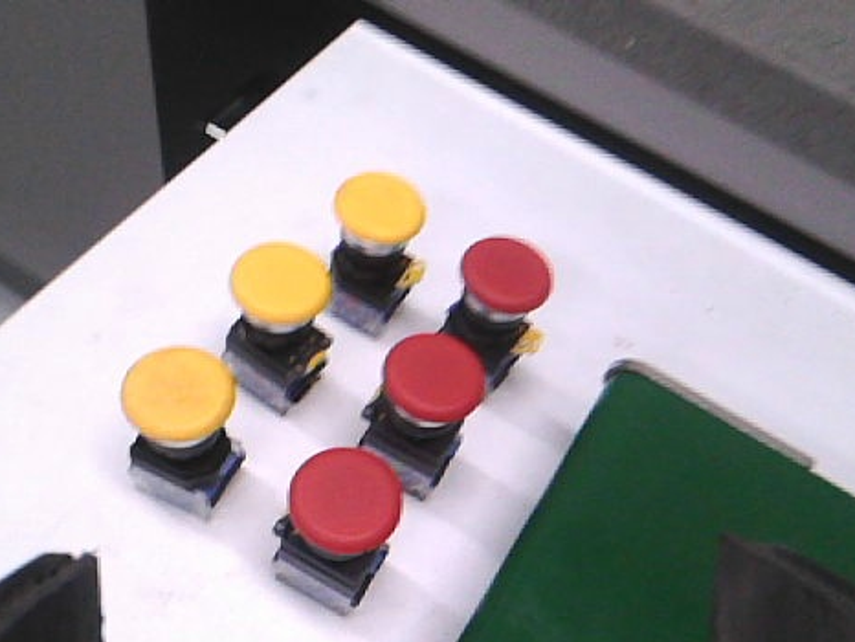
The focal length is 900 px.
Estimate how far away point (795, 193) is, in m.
0.473
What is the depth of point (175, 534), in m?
0.358
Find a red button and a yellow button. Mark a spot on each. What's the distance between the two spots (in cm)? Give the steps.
Red button: pixel (345, 494), depth ≈ 29.8 cm
Yellow button: pixel (178, 389), depth ≈ 30.8 cm
Gap across the image ≈ 6.7 cm
Depth gap = 30.8 - 29.8 = 1.0 cm
Straight-line distance = √(gap across the image² + depth gap²) = √(6.7² + 1.0²) = 6.8 cm
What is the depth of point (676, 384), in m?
0.347
